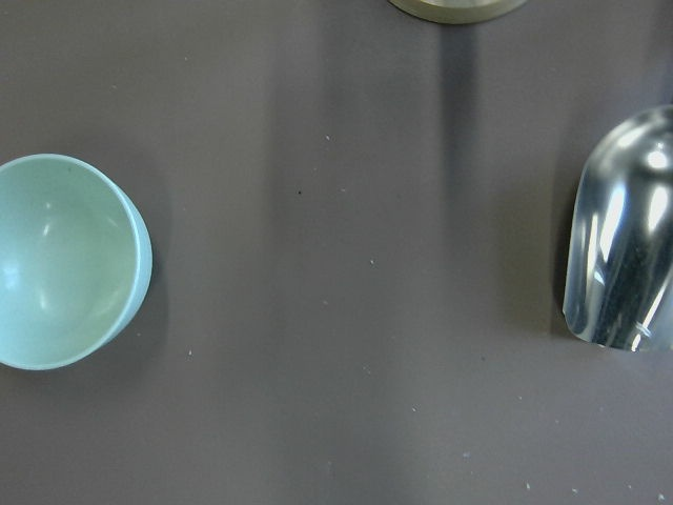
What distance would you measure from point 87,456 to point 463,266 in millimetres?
299

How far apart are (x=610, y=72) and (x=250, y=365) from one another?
0.321 metres

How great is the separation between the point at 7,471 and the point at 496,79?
45.2cm

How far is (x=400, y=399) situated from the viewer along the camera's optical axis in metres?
0.330

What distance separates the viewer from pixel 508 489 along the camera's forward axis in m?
0.318

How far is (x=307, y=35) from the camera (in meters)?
0.357

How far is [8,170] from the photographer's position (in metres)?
0.329

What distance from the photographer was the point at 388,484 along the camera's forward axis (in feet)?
1.070

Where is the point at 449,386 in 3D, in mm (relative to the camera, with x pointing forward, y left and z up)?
(327, -75, -91)

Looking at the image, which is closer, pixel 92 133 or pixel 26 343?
pixel 26 343

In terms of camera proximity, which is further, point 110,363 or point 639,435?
point 110,363

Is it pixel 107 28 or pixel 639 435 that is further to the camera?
pixel 107 28

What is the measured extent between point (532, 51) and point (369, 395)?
26.4 centimetres

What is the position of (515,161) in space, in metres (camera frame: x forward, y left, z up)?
(0.335, -0.122, 0.062)

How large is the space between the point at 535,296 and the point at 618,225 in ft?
0.220

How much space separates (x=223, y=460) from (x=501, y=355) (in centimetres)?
20.4

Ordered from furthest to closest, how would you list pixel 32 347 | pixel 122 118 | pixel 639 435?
pixel 122 118, pixel 32 347, pixel 639 435

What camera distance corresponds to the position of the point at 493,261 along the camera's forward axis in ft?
1.086

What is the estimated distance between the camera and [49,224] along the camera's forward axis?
36.4 cm

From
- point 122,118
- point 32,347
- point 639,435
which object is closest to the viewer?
point 639,435

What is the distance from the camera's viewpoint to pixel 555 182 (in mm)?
331

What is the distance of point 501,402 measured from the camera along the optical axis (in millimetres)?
323

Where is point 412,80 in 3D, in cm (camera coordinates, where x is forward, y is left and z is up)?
(34.7, -5.3, 12.1)
